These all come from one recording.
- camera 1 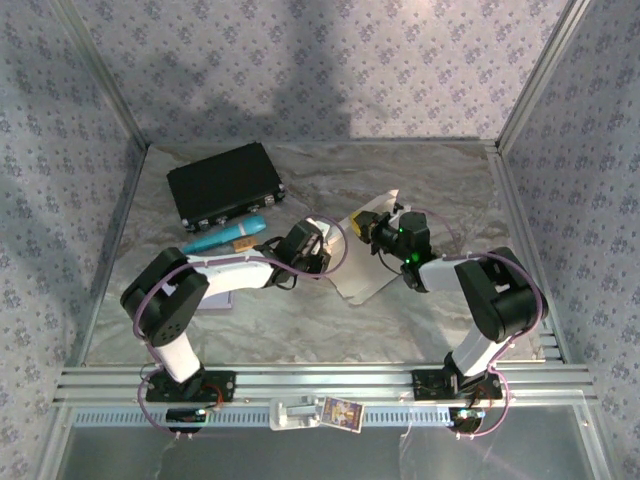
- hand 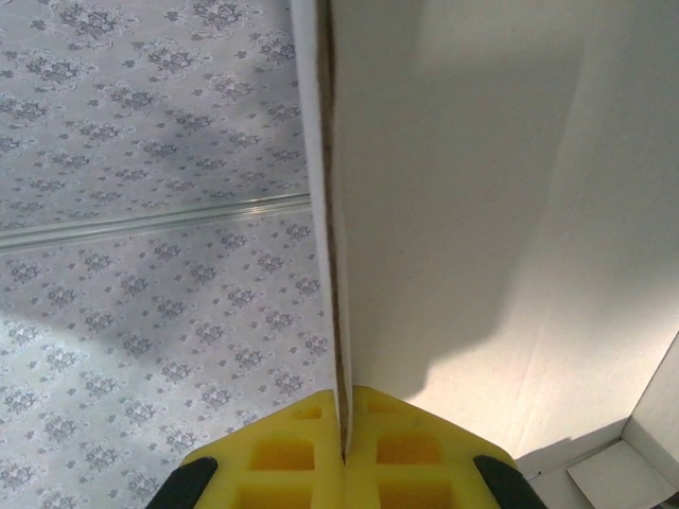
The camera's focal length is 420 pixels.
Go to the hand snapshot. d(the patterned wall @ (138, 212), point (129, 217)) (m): 0.021
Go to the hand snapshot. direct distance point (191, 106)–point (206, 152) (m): 0.110
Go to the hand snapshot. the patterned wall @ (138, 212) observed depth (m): 0.807
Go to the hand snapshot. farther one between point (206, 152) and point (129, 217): point (129, 217)
